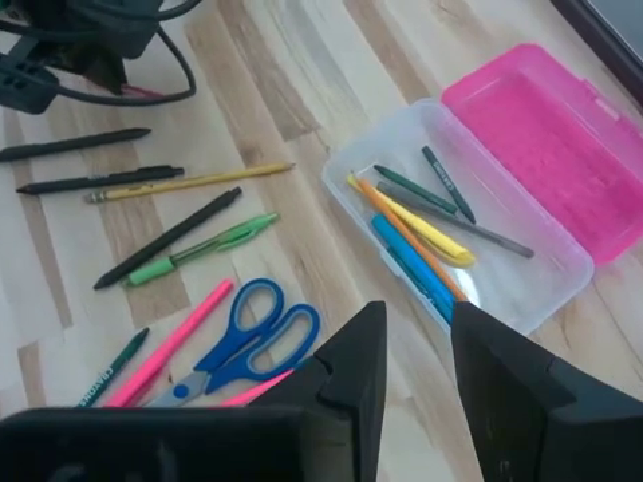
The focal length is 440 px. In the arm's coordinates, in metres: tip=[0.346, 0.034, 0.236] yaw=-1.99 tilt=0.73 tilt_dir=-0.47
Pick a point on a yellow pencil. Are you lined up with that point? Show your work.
Yellow pencil: at (190, 182)
Going straight down, the gripper lands at: (378, 382)
Error right in the image ≈ -0.173 m
Error up in the image ≈ 0.172 m
Image right, in the arm's axes = (cos(yaw), sin(yaw)) = (cos(-1.99), sin(-1.99)) = (-0.407, -0.913)
Image up, in the arm's axes = (-sin(yaw), cos(yaw)) = (0.913, -0.407)
Move = error right × image right + error up × image up = -0.173 × (-0.407, -0.913) + 0.172 × (0.913, -0.407) = (0.227, 0.088) m
New position = tip + move = (0.346, 0.034) + (0.227, 0.088) = (0.573, 0.122) m
Distance to move = √(0.227² + 0.088²) = 0.243 m
Lined up (within 0.02 m)? 0.243 ≥ 0.02, so no
